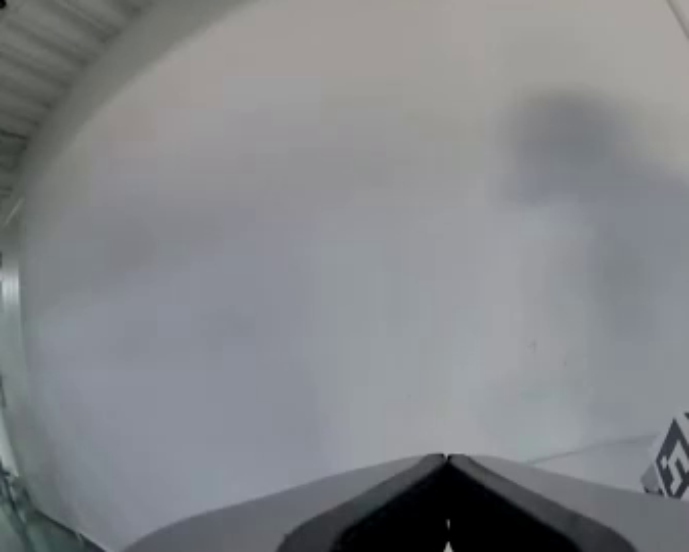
Pixel 456,88 is at a depth of 53.4 cm.
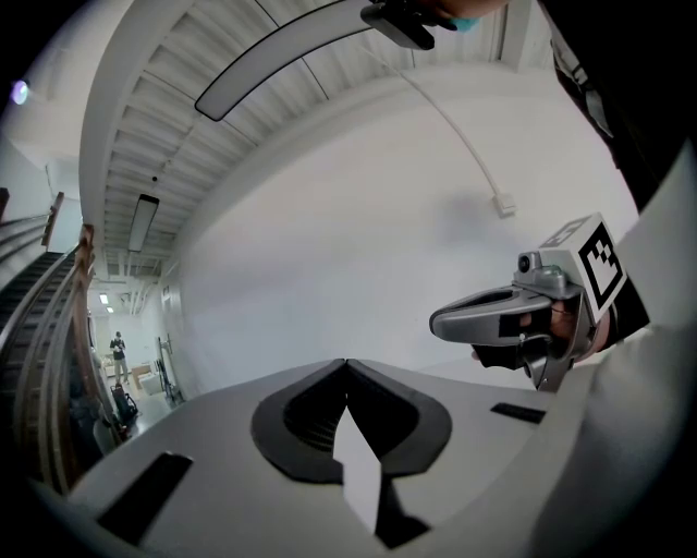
Pixel 296,159 is at a depth of 90.4 cm.
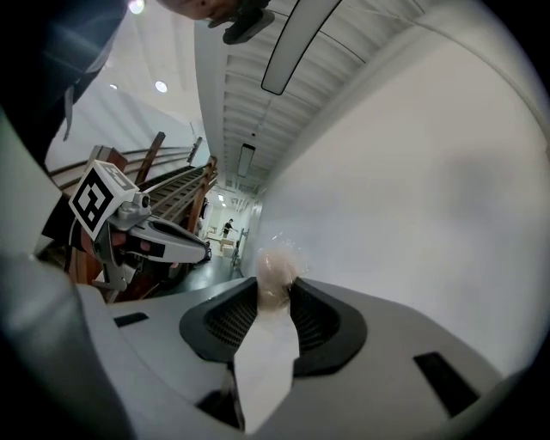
Pixel 211,228 is at a depth of 396.9 cm.
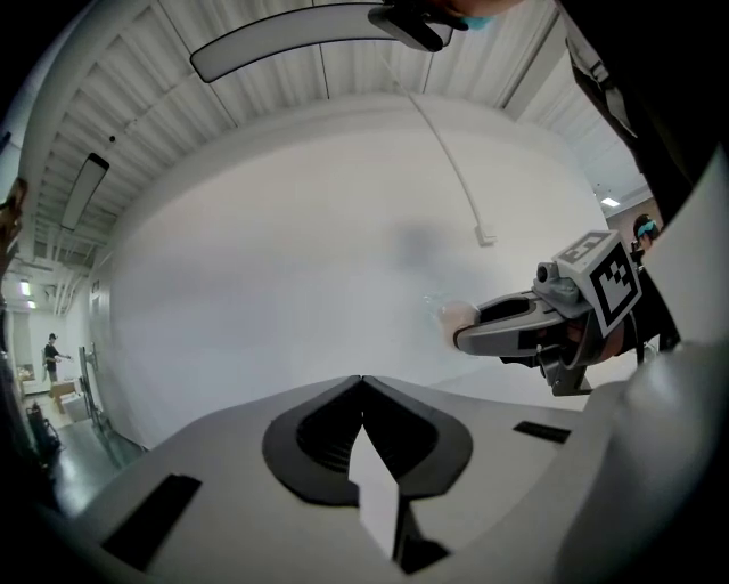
Pixel 480,378 is at a depth of 60.2 cm.
